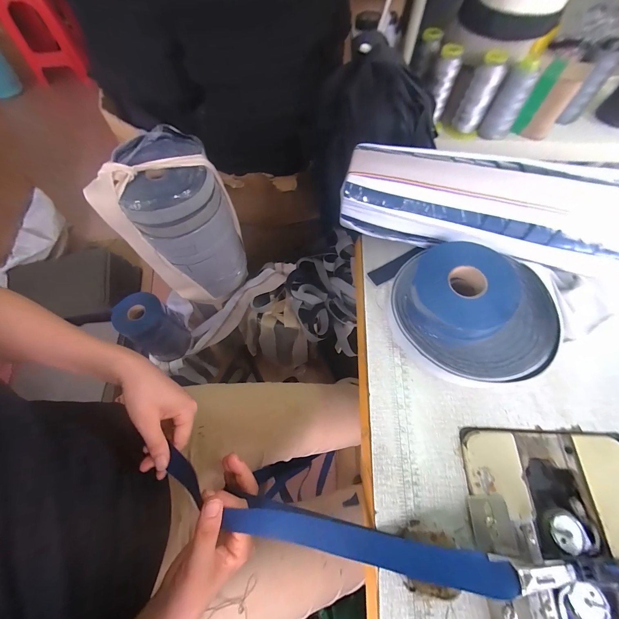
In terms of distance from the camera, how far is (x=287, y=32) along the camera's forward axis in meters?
0.478

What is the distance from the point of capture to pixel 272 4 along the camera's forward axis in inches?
15.91

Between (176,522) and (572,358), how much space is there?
0.571 m

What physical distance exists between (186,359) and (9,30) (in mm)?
2349

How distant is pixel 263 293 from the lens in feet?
2.390

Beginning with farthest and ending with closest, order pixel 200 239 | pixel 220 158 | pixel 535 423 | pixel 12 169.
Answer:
pixel 12 169 → pixel 220 158 → pixel 200 239 → pixel 535 423

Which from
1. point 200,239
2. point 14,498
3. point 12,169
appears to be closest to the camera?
point 14,498

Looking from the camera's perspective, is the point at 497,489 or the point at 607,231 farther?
the point at 607,231

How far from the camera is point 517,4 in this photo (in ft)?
1.316

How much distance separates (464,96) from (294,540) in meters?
0.697

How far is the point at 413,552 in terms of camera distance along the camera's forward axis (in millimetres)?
255

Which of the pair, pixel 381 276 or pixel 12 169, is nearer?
pixel 381 276

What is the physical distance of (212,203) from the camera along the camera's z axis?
49.3 centimetres

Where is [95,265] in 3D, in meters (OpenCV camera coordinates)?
(-0.836, -0.173, 1.067)

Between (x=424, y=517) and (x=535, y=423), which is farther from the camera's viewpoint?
(x=535, y=423)

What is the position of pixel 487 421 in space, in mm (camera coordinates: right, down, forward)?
(206, 130, 317)

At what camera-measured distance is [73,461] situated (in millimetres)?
268

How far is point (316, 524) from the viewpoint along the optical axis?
0.926 feet

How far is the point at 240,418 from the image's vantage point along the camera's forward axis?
457mm

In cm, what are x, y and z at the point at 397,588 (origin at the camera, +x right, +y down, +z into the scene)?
(8.3, 26.2, 25.7)

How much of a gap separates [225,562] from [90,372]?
0.827ft

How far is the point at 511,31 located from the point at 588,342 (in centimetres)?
49.0

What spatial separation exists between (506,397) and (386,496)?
0.604 ft
